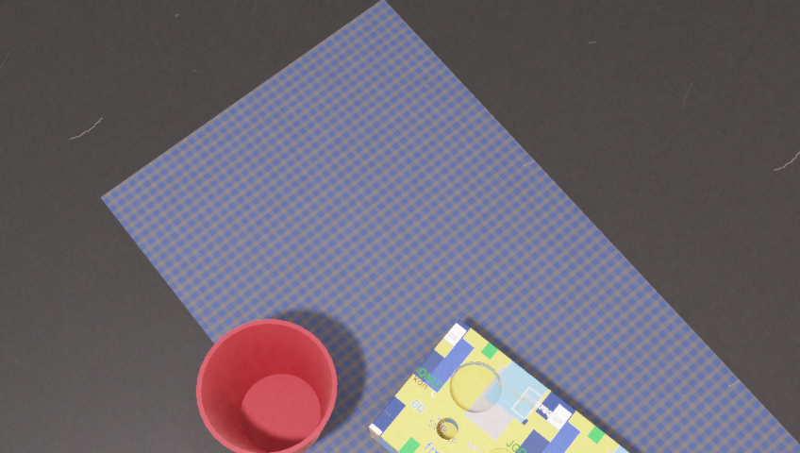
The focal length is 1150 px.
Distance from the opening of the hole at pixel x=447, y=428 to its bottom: 17 mm
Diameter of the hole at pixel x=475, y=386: 36 mm
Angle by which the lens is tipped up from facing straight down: 21°
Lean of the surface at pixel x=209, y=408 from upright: 9°
